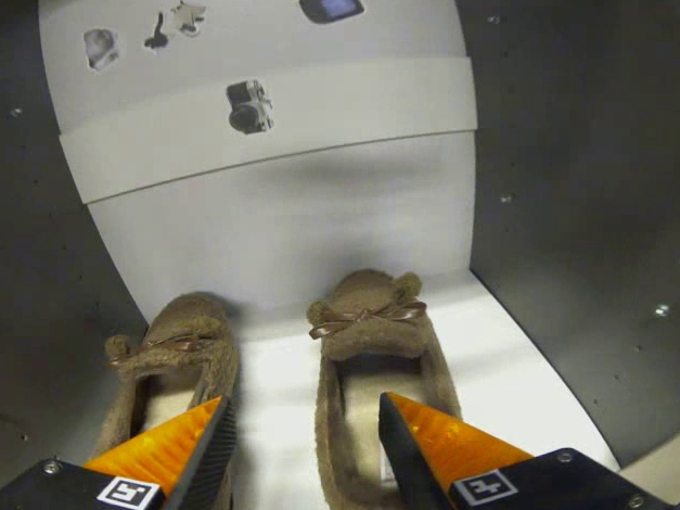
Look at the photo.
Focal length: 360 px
Query: Pick the nearer of the shoe cabinet located at (551, 392) and the spot at (566, 151). Reply in plain English.
Result: For the shoe cabinet located at (551, 392) versus the spot at (566, 151), closer to the camera is the spot at (566, 151).
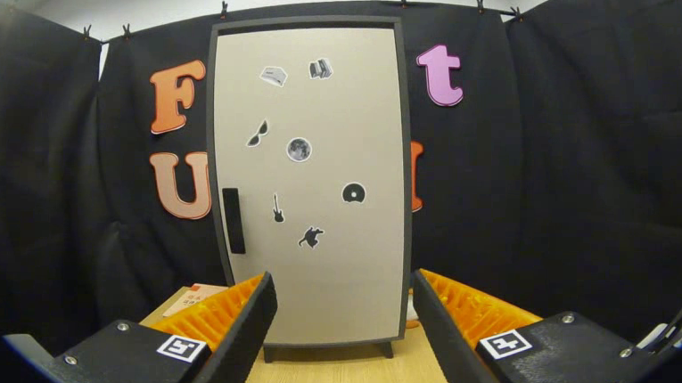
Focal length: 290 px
Query: Pick the nearer of the shoe cabinet located at (312, 181) and the black cloth wall located at (566, 163). Reply in plain English.
Result: For the shoe cabinet located at (312, 181) versus the black cloth wall located at (566, 163), closer to the camera is the shoe cabinet.
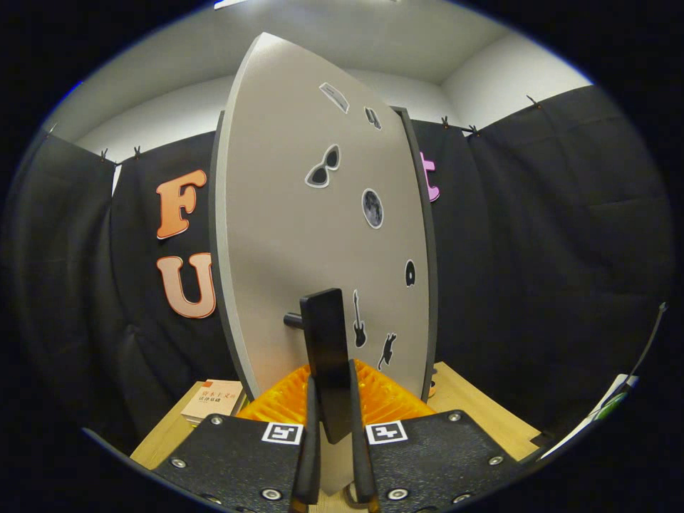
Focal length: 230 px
Query: Pick the nearer of the spot at (408, 102) and the spot at (153, 238). Reply in plain English.
Result: For the spot at (408, 102) versus the spot at (153, 238), closer to the camera is the spot at (153, 238).
